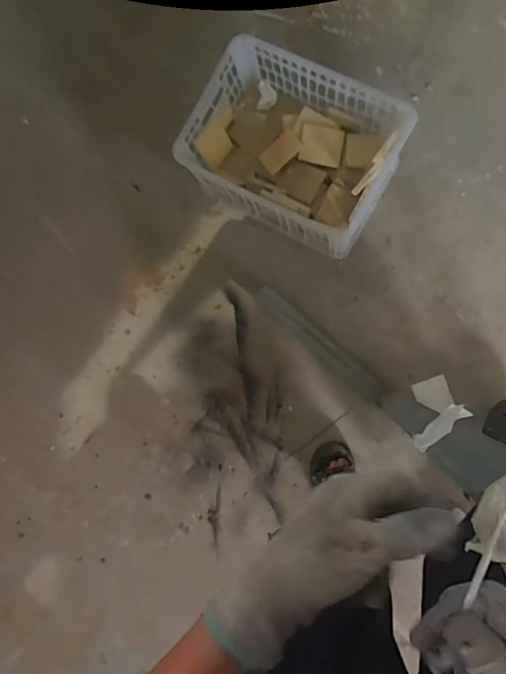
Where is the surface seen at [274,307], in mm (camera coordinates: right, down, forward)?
(52, -71, 1145)

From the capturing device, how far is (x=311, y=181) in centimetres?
108.0

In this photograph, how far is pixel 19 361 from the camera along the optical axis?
1.231m

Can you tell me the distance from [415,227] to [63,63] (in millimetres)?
971

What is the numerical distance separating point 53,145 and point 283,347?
31.04 inches

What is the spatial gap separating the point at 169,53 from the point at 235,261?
0.526 metres

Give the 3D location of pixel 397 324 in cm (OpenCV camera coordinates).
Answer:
(34.4, -3.1, 112.6)

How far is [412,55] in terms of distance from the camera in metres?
1.117

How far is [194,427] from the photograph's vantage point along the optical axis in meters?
1.182

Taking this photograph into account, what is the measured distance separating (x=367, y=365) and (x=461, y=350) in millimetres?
221

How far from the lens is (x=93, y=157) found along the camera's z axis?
1205 millimetres

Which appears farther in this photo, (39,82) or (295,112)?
(39,82)

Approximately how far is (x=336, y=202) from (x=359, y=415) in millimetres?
494

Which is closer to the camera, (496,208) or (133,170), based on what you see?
(496,208)

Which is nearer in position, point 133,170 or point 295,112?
point 295,112

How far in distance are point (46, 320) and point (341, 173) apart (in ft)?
2.658

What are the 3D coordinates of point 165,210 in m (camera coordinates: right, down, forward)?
(-0.218, -0.317, 1.187)

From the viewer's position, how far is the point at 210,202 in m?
1.176

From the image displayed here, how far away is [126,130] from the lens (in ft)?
3.958

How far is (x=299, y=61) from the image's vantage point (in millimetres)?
967

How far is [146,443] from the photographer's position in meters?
1.200
